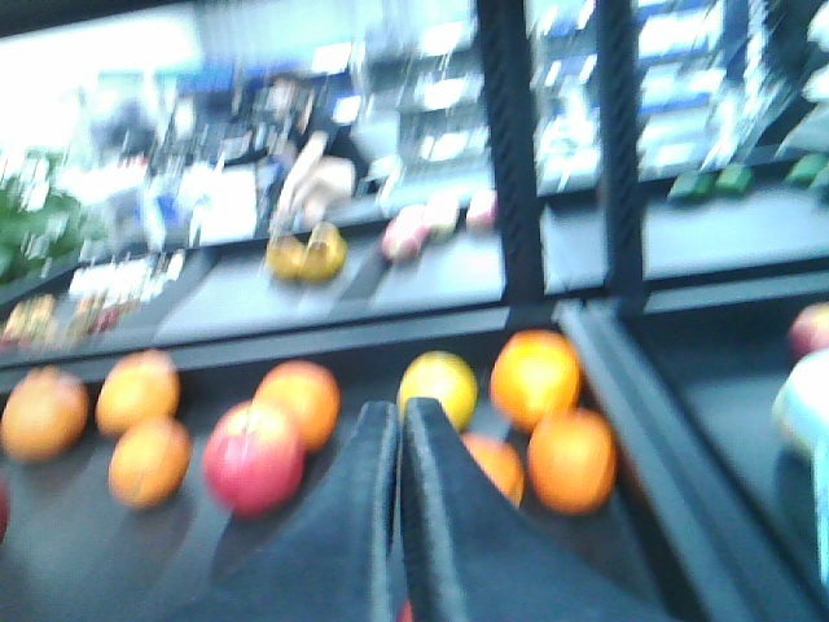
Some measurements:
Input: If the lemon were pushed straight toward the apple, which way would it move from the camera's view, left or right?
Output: Left.
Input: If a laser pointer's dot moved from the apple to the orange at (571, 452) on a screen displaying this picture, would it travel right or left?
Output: Right.
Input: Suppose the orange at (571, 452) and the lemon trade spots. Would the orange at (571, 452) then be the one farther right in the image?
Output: No.
